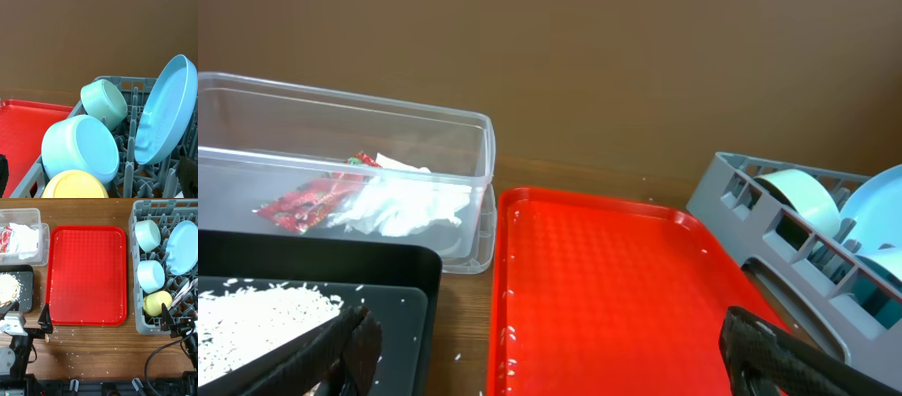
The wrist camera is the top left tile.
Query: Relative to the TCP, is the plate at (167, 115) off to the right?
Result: Yes.
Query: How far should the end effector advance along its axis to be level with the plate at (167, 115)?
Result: 212 mm.
